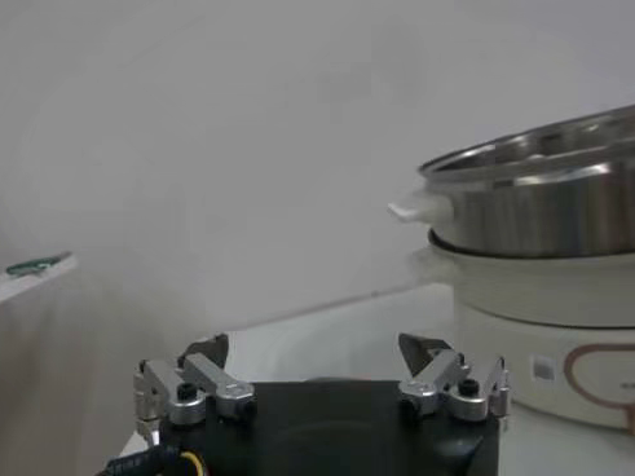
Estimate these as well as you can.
how far away is the spot at <561, 183> from the camera in this shot
[1] 0.58 m [2] 0.30 m [3] 0.15 m
[2]
Let me know the depth of the spot at <334, 188>.
[1] 1.78 m [2] 1.13 m [3] 2.80 m [4] 0.72 m
[4]
What is the Euclidean distance between the spot at <334, 188> and the spot at <485, 35>?
[1] 0.87 m [2] 0.33 m [3] 0.53 m [4] 1.42 m
[2]
how far away is the spot at <173, 141> from the camera in this shot
[1] 0.42 m [2] 0.70 m
[2]
Need the closer of the spot at <119, 133> and the spot at <554, 270> to the camera.
[1] the spot at <554, 270> [2] the spot at <119, 133>
[1]
